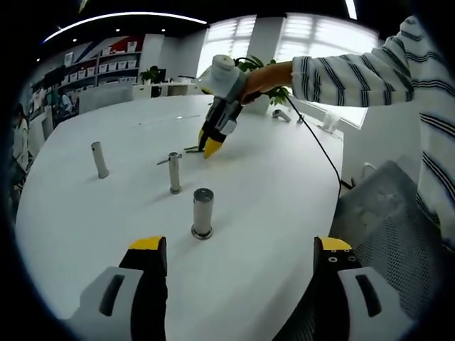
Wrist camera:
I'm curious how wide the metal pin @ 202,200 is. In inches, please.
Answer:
0.7 inches
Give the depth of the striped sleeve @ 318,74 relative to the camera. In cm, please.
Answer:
20.1 centimeters
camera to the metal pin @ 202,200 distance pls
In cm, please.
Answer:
13.2 centimeters
